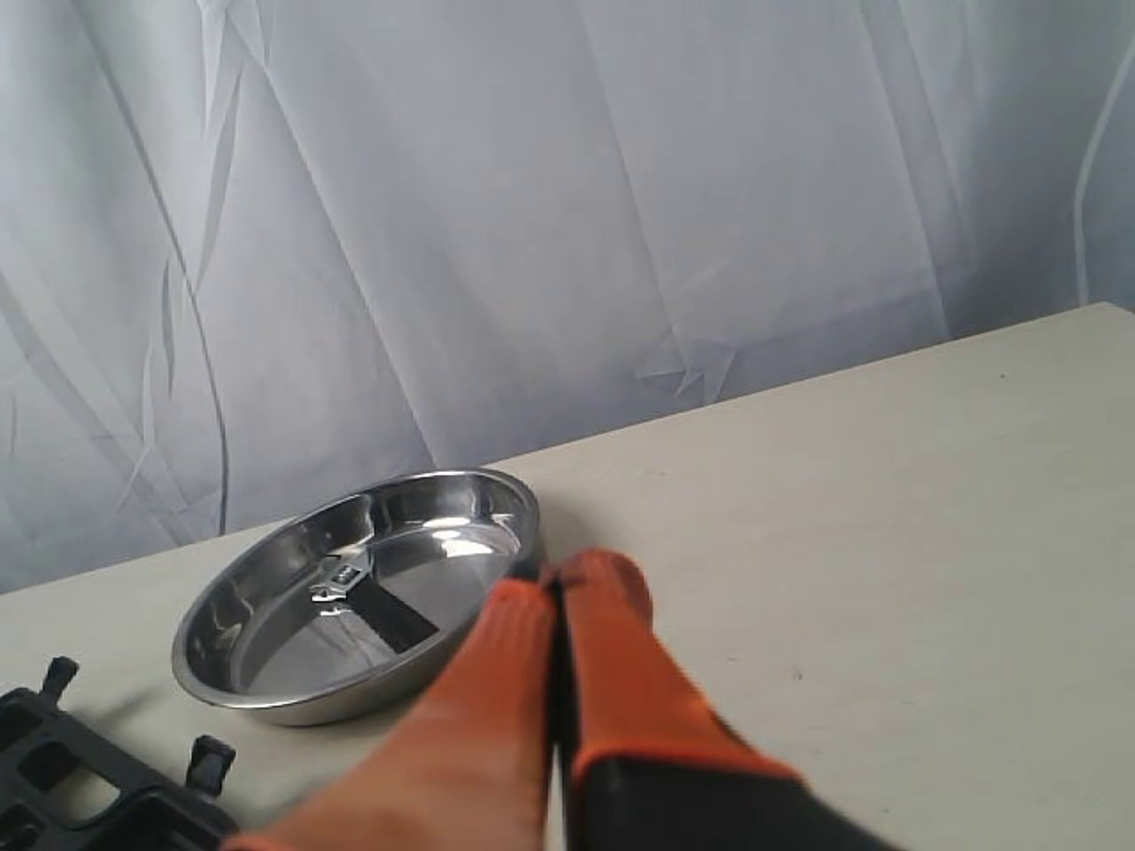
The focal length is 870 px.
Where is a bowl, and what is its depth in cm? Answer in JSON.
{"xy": [352, 603], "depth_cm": 57.4}
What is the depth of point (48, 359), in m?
0.770
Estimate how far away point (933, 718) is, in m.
0.358
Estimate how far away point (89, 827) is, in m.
0.402
